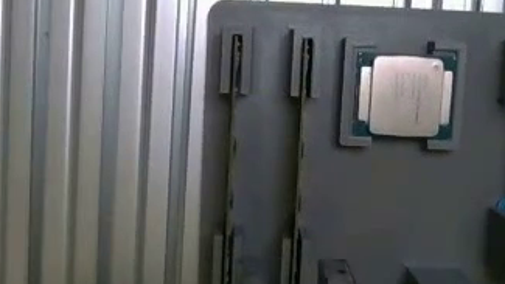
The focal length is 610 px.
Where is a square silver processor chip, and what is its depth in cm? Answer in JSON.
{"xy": [407, 83], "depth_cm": 32.2}
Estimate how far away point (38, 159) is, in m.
0.346
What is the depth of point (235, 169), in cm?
33.9
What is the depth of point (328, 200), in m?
0.340
